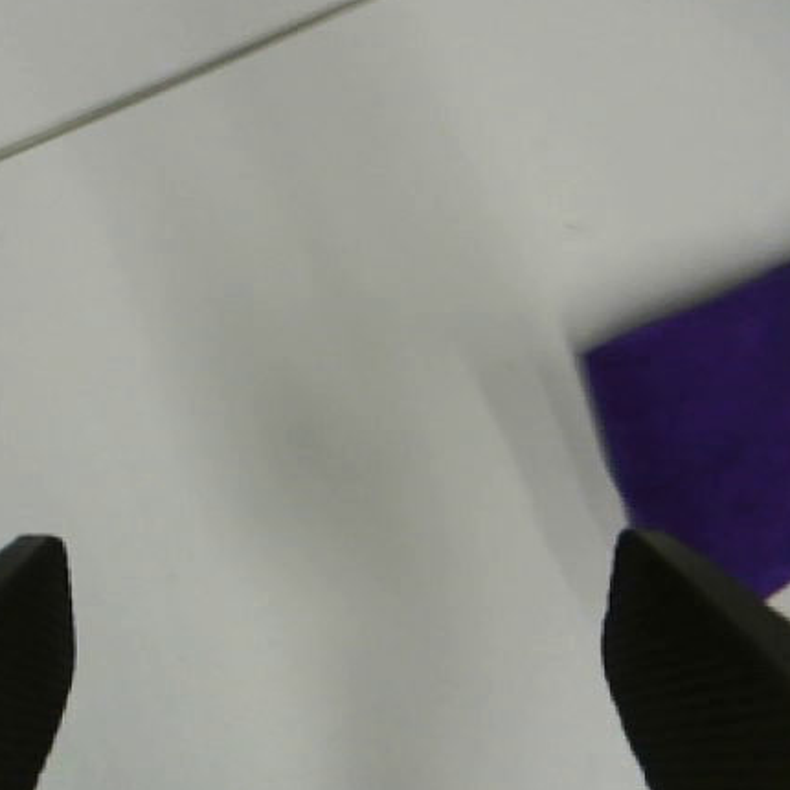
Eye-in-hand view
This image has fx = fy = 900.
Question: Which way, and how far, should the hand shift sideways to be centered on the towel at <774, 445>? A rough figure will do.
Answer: 0.18 m to the right, roughly.

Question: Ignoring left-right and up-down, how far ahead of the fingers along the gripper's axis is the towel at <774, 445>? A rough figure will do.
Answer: Looks like 0.22 m.

